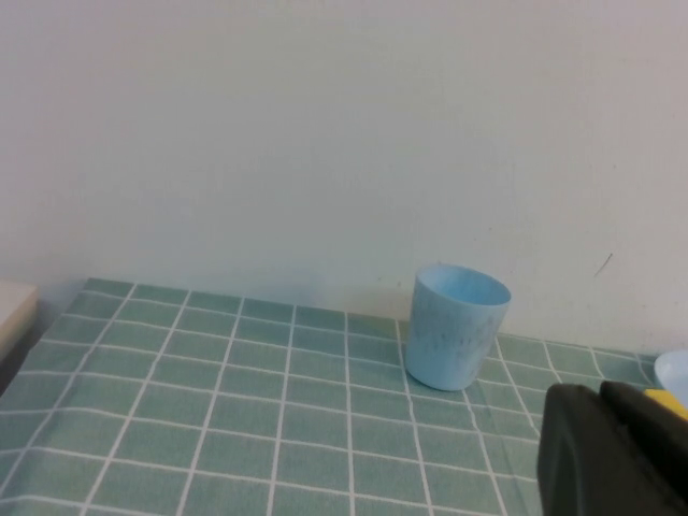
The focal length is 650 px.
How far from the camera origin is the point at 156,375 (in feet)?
1.556

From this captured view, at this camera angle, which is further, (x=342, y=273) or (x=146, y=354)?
(x=342, y=273)

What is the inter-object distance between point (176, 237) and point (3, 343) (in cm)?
16.3

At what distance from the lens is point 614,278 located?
2.091 feet

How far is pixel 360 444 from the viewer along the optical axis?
448 millimetres

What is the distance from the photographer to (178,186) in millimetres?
567

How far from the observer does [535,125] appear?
562 mm

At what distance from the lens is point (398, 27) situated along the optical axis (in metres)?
0.518

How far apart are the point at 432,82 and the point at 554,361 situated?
0.941 ft

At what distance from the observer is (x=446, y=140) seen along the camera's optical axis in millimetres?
564

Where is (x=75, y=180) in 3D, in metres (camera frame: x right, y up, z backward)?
(-0.229, 0.072, -0.558)

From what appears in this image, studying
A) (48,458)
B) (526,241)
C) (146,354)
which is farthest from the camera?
(526,241)

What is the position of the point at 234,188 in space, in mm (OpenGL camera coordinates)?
(-97, 67, -571)

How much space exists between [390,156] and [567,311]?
0.797ft

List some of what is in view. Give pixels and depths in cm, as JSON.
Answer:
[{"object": "cup", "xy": [459, 326], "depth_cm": 50.0}]

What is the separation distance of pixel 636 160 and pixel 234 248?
1.204 ft

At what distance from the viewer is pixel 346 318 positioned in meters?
0.619

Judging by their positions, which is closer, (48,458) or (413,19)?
(48,458)
